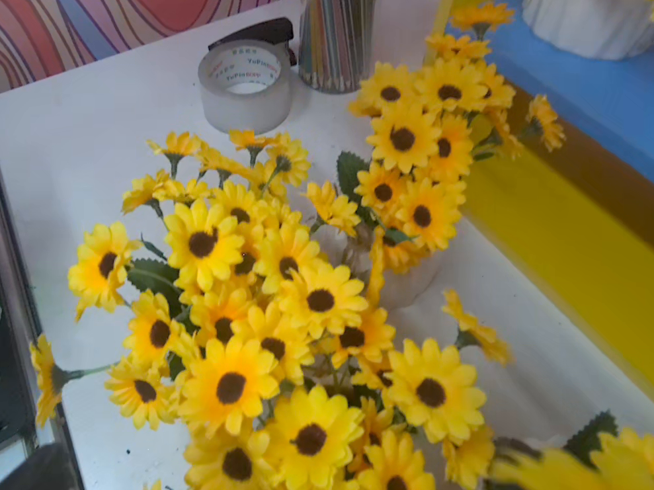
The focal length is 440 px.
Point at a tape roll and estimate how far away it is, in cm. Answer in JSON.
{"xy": [246, 73], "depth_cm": 51.7}
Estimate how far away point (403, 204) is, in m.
0.246
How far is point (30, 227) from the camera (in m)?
0.406
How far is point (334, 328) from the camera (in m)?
0.187
